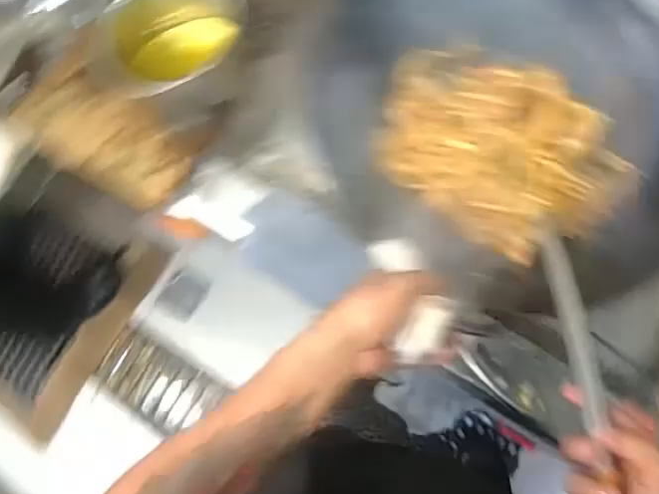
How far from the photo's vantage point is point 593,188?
596 millimetres

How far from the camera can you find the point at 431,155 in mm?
620

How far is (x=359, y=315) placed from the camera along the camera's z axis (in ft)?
1.52

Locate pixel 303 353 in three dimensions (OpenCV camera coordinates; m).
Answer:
(-0.019, 0.079, 0.451)

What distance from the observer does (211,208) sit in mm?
758

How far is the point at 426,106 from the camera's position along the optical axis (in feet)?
2.16

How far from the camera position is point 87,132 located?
0.80m

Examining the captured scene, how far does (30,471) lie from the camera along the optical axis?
1.44 metres

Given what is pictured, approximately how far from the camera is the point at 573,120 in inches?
22.89

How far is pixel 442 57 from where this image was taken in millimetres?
684
